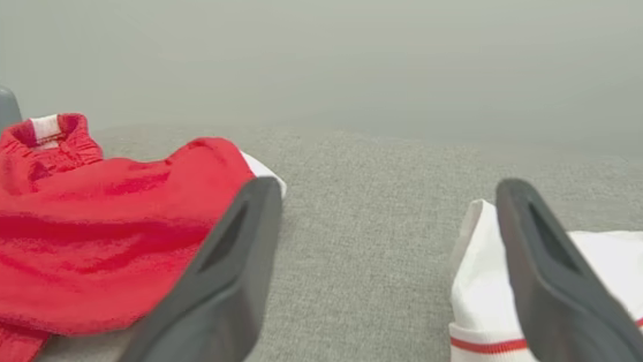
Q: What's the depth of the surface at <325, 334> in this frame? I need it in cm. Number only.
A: 25.6
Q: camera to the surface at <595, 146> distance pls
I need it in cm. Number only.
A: 67.4
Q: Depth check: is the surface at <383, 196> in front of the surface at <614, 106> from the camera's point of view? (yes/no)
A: yes
